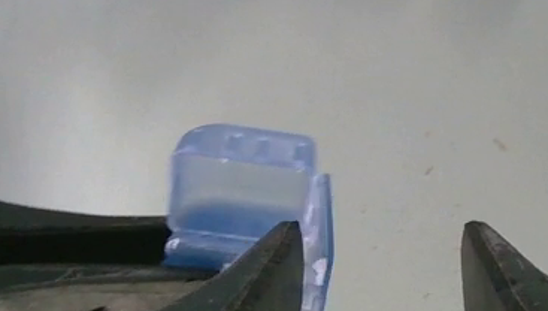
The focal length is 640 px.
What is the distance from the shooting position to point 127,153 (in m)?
0.419

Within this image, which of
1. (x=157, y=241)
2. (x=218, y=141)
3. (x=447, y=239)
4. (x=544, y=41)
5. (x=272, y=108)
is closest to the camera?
(x=218, y=141)

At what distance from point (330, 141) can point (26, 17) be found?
0.244 meters

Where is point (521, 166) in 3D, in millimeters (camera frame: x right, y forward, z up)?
(114, 281, -5)

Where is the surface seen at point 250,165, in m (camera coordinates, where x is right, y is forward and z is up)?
(-0.006, 0.175, -0.003)

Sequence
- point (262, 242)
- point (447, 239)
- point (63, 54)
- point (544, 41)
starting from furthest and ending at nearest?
point (63, 54)
point (447, 239)
point (544, 41)
point (262, 242)

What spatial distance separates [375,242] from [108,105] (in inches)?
7.77

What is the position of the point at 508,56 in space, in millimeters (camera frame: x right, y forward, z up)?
(107, 281, 46)

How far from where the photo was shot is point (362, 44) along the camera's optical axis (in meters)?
0.322

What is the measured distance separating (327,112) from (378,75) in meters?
0.035

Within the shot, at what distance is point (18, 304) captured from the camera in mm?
184

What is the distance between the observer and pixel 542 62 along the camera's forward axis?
273 millimetres

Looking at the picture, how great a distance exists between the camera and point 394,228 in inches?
12.59

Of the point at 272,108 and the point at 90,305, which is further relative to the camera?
the point at 272,108

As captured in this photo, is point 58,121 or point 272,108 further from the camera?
point 58,121

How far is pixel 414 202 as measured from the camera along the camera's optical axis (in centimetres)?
31.3

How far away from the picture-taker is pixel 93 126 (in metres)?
0.434

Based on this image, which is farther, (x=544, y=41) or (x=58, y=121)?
(x=58, y=121)

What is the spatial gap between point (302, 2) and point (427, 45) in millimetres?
75

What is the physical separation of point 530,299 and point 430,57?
0.738 feet

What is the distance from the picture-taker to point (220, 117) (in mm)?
376

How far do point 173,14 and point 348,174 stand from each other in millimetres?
144

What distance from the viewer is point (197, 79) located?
1.258 feet
